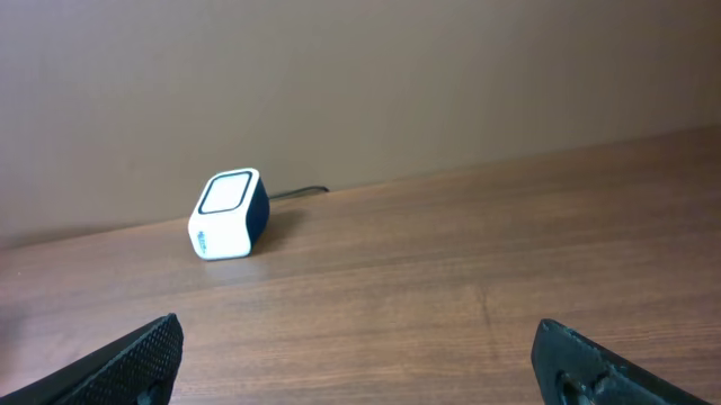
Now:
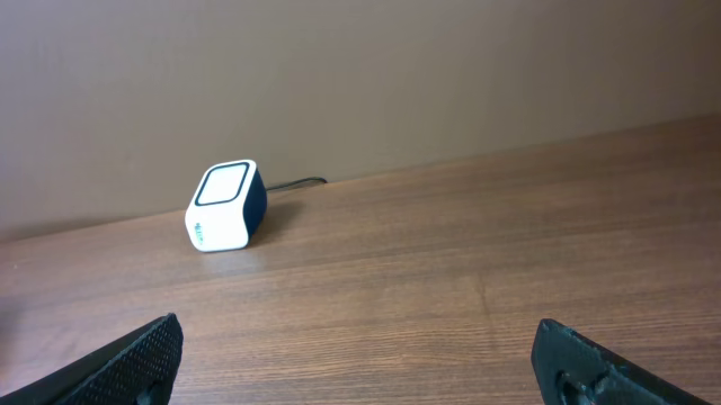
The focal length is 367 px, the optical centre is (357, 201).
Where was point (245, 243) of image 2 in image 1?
[247, 251]
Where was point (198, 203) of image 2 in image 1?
[202, 211]
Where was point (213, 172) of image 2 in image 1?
[216, 181]
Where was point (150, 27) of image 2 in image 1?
[156, 38]
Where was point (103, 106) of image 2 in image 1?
[108, 115]
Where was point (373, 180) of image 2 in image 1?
[375, 189]
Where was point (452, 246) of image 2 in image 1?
[453, 256]
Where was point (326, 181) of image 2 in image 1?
[328, 190]
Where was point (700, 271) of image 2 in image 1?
[700, 282]
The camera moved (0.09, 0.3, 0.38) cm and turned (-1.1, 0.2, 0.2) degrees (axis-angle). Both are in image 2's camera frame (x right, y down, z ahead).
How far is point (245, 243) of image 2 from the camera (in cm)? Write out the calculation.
Match in image 1: (247, 251)
Lens distortion: small
Corrected for the turn = (247, 251) rotated by (1.1, -0.2, -0.2) degrees = (246, 244)
Disparity in x = 246 − 245 = 1 px, too small to triangulate
Estimated depth ≈ 49.9 cm
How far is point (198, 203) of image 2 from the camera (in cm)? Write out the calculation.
Match in image 1: (202, 211)
Lens distortion: small
Corrected for the turn = (202, 211) rotated by (1.1, -0.2, -0.2) degrees = (201, 205)
Disparity in x = 201 − 198 = 3 px, too small to triangulate
Estimated depth ≈ 51.0 cm
